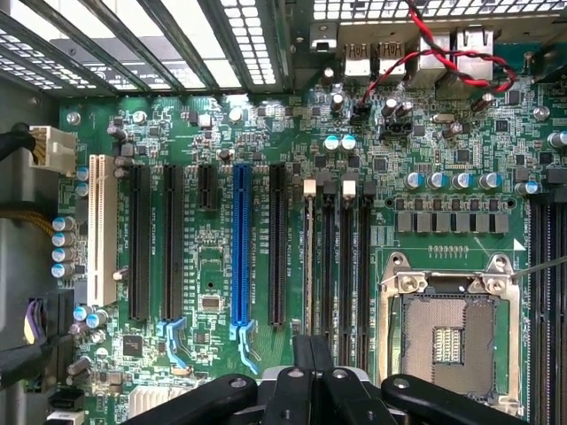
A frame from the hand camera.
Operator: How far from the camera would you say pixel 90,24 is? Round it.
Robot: Roughly 0.14 metres from the viewpoint.
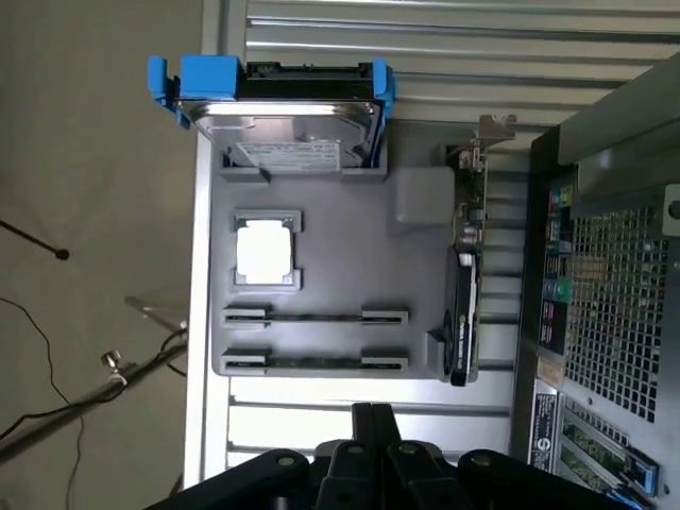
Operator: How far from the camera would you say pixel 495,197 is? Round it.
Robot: Roughly 0.35 metres from the viewpoint.
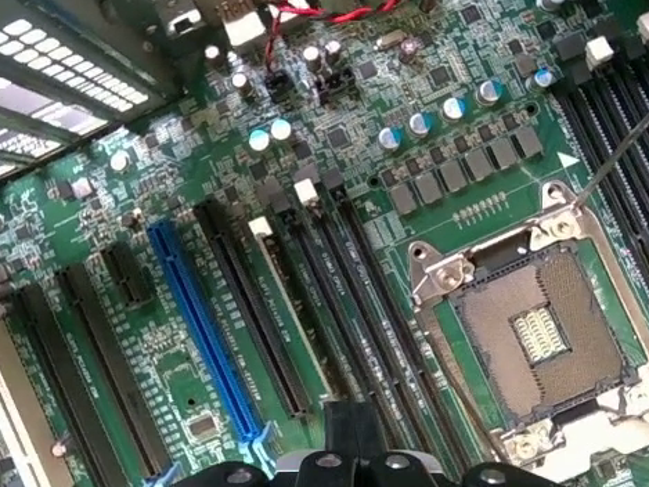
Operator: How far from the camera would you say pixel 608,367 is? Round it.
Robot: Roughly 0.21 metres from the viewpoint.
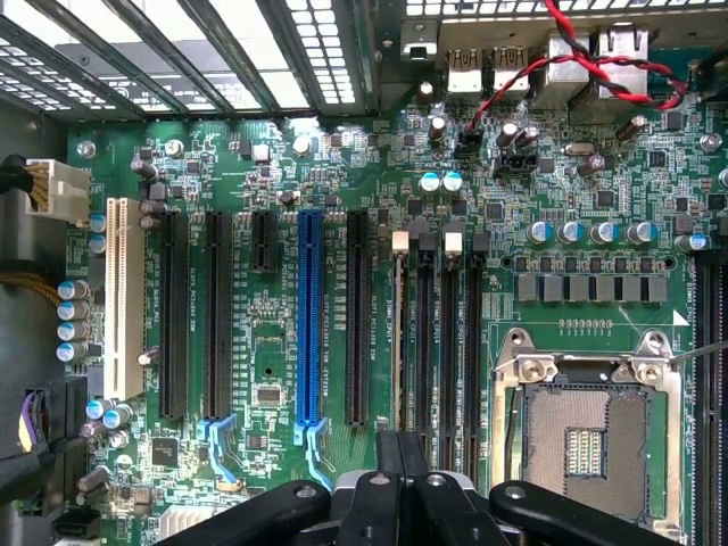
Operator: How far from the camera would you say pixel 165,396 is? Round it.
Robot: Roughly 0.19 metres from the viewpoint.
